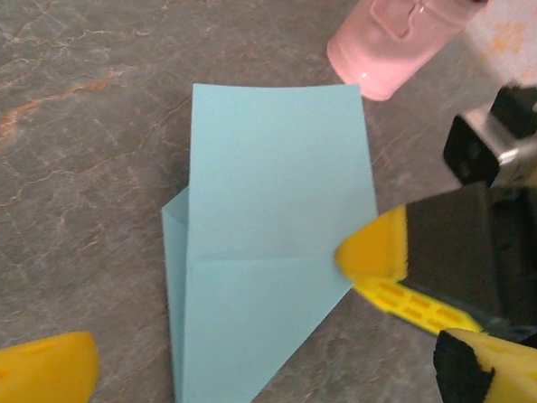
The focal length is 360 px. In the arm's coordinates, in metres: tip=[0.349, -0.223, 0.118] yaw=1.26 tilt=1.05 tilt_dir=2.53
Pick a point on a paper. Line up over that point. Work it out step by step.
Paper: pixel (279, 189)
Spot straight below the gripper: (166, 383)
Offset right in the image ≈ 0.037 m
Offset up in the image ≈ 0.095 m
Image right, in the arm's axes = (cos(yaw), sin(yaw)) = (cos(1.26), sin(1.26)) = (0.306, 0.952)
Image up, in the arm's axes = (-sin(yaw), cos(yaw)) = (-0.952, 0.306)
Move = offset right × image right + offset up × image up = 0.037 × (0.306, 0.952) + 0.095 × (-0.952, 0.306) = (-0.079, 0.064) m
Target = tip + move = (0.349, -0.223) + (-0.079, 0.064) = (0.270, -0.159) m
Length of the move = √((-0.079)² + 0.064²) = 0.102 m
Lined up to begin with (within 0.02 m)? 0.102 ≥ 0.02, so no
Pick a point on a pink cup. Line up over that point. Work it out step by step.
Pink cup: pixel (386, 38)
Spot straight below the gripper: (166, 383)
Offset right in the image ≈ 0.144 m
Offset up in the image ≈ 0.282 m
Image right, in the arm's axes = (cos(yaw), sin(yaw)) = (cos(1.26), sin(1.26)) = (0.306, 0.952)
Image up, in the arm's axes = (-sin(yaw), cos(yaw)) = (-0.952, 0.306)
Move = offset right × image right + offset up × image up = 0.144 × (0.306, 0.952) + 0.282 × (-0.952, 0.306) = (-0.224, 0.223) m
Target = tip + move = (0.349, -0.223) + (-0.224, 0.223) = (0.125, 0.000) m
Length of the move = √((-0.224)² + 0.223²) = 0.316 m
Lined up to begin with (within 0.02 m)? 0.316 ≥ 0.02, so no
